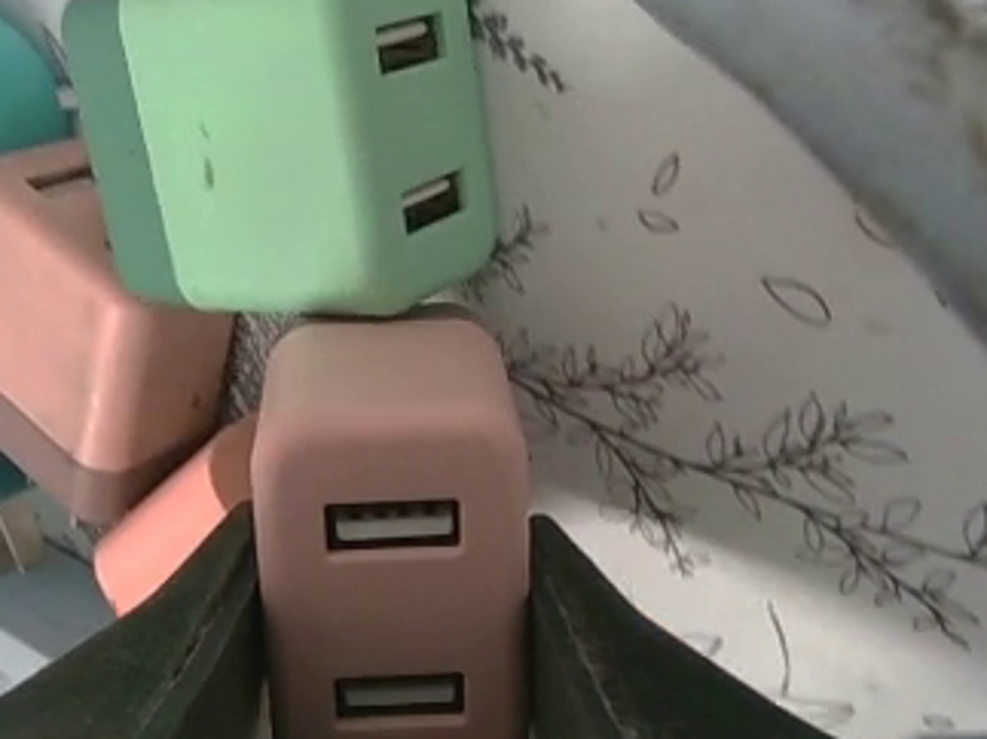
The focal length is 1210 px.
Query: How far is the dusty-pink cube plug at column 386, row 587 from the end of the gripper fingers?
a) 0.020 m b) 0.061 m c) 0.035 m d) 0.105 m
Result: c
